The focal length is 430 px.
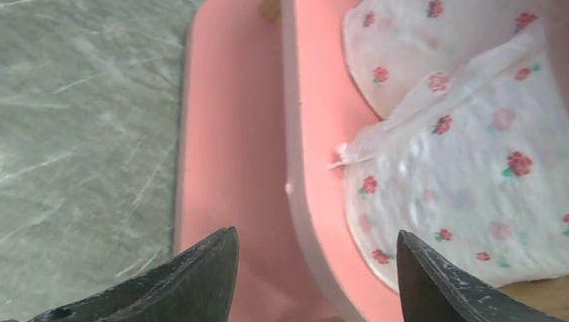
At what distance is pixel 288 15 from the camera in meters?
0.269

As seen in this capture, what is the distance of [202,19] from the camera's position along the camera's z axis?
0.447m

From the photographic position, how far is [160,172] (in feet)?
1.271

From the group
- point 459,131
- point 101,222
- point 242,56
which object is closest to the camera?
point 459,131

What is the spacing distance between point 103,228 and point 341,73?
0.217 m

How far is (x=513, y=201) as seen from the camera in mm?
159

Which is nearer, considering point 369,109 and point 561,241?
point 561,241

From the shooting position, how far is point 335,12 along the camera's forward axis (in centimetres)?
29.1

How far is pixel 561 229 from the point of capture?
0.151 meters

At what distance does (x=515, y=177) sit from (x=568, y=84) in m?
0.040

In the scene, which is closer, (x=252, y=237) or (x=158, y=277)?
(x=158, y=277)

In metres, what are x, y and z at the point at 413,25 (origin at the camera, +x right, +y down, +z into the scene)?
(0.082, -0.086, 0.269)

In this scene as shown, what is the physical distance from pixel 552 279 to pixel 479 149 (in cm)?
6.9

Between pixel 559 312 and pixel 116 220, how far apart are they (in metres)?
0.310

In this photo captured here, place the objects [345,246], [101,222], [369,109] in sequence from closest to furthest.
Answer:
[345,246] → [369,109] → [101,222]

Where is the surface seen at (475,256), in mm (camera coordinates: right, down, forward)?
(83, 41, 176)

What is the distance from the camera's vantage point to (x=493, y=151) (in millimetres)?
164

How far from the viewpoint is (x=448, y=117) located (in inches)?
7.08

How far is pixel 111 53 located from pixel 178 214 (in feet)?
0.533

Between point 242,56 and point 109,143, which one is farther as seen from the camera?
point 242,56

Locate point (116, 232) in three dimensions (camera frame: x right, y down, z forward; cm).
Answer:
(-13.0, 5.6, 34.7)

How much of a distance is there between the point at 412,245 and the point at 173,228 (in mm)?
287

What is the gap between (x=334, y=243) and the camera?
0.689 ft
